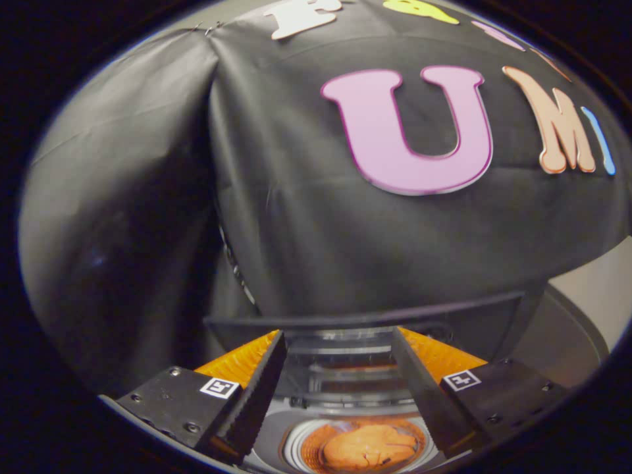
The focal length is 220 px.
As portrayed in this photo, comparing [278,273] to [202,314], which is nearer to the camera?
[202,314]

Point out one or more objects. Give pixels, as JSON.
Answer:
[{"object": "lid", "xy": [367, 319]}, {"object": "glossy washing machine", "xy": [334, 408]}]

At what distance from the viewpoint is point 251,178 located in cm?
34.5

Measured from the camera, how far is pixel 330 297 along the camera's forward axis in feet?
1.335

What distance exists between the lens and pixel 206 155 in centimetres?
31.1

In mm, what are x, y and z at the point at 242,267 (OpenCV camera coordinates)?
(-139, 64, 386)

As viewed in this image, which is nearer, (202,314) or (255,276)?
(202,314)

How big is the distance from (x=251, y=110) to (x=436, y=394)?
46.2 cm

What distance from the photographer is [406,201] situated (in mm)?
339

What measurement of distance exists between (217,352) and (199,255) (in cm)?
20.1

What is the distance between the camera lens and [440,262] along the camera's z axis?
0.348m

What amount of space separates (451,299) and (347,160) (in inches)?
14.35

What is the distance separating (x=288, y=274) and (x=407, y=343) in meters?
0.305

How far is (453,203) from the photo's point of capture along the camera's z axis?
316 mm

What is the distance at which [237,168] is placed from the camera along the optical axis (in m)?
0.337

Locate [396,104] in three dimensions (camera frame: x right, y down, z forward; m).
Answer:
(0.128, -0.264, 0.283)

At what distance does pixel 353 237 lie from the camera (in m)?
0.373
